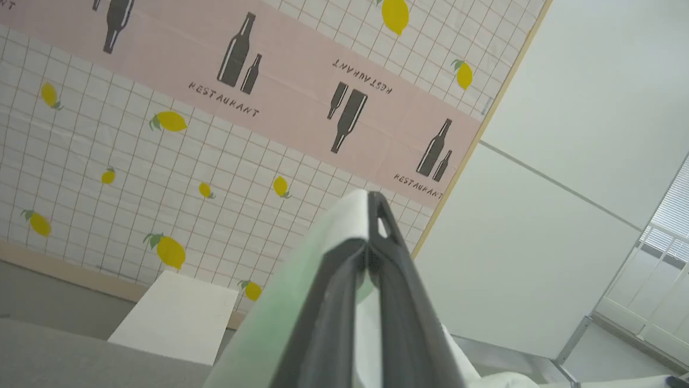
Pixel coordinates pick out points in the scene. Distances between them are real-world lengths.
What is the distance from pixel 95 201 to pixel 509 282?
155.5cm

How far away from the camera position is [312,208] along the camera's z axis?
2.824 feet

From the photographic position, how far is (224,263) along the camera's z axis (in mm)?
876

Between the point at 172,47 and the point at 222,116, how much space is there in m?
0.193

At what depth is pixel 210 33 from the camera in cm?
68.5

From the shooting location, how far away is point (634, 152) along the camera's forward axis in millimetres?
1186

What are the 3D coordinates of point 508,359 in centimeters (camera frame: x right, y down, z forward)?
(82.7, 83.9, 144.6)

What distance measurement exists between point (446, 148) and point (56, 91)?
1025mm

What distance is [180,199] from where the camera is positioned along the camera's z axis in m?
0.801

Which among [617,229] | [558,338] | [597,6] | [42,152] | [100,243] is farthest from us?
[558,338]

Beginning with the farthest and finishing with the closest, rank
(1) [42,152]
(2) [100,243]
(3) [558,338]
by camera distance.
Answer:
(3) [558,338] → (2) [100,243] → (1) [42,152]

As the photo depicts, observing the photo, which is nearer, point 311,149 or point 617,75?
point 311,149

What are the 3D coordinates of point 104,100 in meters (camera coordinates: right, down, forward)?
(-0.588, -0.229, 0.700)

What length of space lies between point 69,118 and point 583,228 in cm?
189.8

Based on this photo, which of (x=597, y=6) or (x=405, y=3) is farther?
(x=597, y=6)

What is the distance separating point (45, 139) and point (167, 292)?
0.491 meters

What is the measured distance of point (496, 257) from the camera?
124.8 cm

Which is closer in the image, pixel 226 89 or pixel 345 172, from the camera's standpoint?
pixel 226 89

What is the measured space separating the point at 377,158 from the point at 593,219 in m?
1.157

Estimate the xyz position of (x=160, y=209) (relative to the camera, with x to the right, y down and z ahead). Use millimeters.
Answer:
(-504, 43, 803)

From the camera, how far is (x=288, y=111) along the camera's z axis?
30.26 inches

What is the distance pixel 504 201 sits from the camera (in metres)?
1.167

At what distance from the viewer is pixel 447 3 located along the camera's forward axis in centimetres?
73.8
